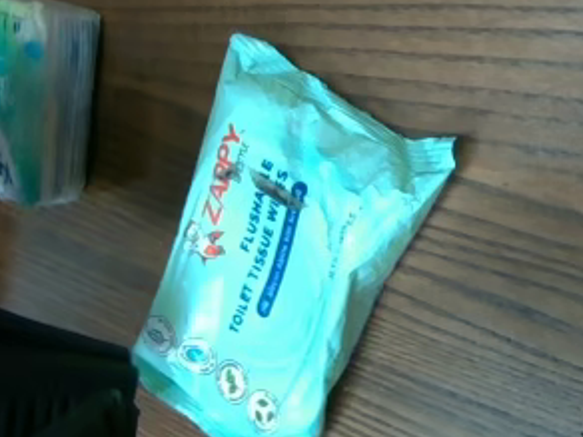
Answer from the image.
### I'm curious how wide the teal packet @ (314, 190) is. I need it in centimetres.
6.7 cm

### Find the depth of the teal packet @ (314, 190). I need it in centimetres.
18.0 cm

